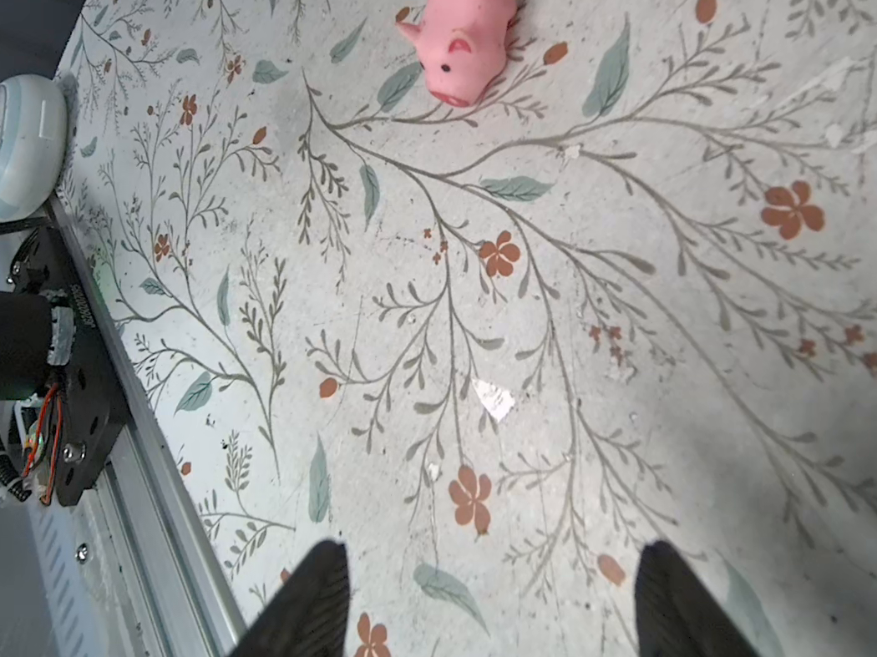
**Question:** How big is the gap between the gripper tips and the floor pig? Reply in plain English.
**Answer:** The floor pig sits 15.2 cm from the gripper's fingertips.

